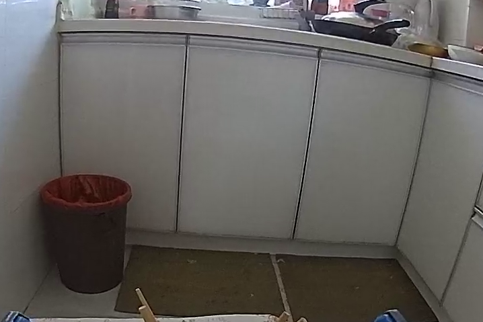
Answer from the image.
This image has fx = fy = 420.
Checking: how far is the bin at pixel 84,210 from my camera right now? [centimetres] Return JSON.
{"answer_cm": 107.5}
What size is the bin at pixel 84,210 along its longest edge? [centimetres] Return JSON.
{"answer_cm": 37.0}
